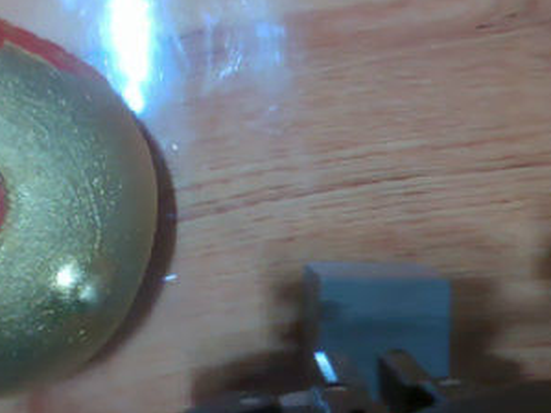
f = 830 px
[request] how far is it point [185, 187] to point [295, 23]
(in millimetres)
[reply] It's about 85 mm.
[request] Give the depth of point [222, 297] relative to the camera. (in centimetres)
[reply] 36.5 cm, roughly.
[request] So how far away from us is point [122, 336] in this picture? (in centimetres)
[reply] It's roughly 36.3 cm from the lens.
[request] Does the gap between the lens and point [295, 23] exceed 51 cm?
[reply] No
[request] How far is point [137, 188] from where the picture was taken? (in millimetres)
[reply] About 276 mm.
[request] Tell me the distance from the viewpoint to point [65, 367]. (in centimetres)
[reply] Around 28.2 cm.
